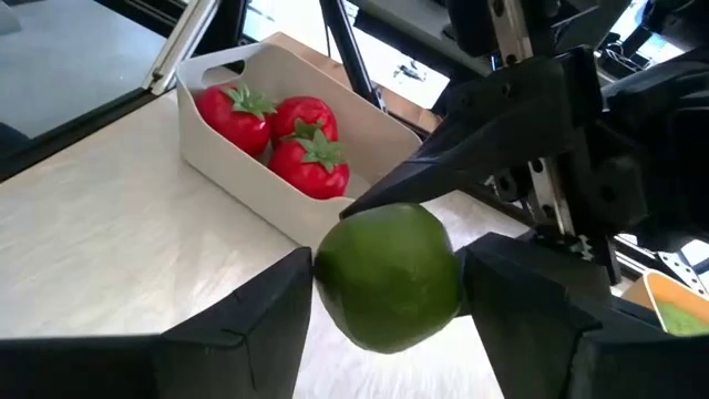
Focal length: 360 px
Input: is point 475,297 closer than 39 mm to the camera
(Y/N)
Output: N
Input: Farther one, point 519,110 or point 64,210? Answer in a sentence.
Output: Measured from the camera, the farther of point 519,110 and point 64,210 is point 64,210.
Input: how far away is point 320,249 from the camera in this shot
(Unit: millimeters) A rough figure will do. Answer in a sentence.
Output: Relative to the camera, point 320,249 sits at a depth of 104 mm.
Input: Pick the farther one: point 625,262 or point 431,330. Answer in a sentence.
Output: Looking at point 625,262 and point 431,330, the one further back is point 625,262.
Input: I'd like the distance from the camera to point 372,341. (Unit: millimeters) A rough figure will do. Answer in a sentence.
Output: The estimated depth of point 372,341 from the camera is 97 mm.
